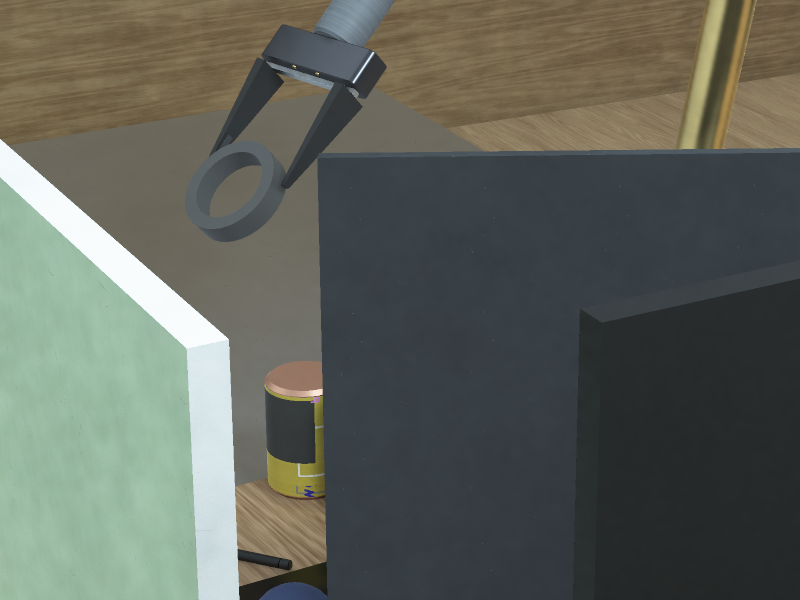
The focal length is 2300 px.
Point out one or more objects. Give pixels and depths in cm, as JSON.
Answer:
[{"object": "can", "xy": [295, 430], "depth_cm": 207.0}]

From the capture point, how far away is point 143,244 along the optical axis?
2707 mm

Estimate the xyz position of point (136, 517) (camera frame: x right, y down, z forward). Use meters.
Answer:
(-0.127, 0.105, 1.105)

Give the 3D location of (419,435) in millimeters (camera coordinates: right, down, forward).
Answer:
(14, 98, 1665)

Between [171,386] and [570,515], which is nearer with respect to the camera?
[171,386]

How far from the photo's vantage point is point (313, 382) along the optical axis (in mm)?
2075

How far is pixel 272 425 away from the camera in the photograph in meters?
2.084

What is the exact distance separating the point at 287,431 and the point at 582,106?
3226 mm

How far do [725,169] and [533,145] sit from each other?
11.105ft

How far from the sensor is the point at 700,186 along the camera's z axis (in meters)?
1.594

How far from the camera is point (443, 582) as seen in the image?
5.619 ft

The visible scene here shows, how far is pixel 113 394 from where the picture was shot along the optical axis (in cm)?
110.1

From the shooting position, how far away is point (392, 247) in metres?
1.609

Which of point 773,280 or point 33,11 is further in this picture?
point 33,11

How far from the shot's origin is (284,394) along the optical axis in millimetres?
2061

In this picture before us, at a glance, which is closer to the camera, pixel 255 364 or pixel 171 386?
pixel 171 386

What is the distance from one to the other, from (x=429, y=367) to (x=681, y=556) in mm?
491

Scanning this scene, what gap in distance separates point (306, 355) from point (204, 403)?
1395mm
